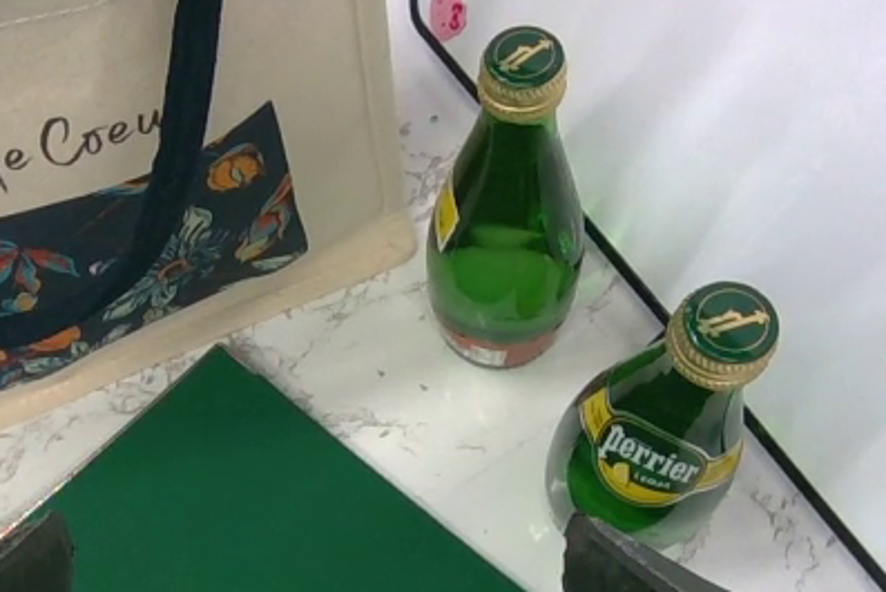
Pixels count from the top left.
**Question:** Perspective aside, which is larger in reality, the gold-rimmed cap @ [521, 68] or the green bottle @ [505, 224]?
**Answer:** The green bottle.

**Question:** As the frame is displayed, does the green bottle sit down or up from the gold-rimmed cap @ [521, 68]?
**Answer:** Down.

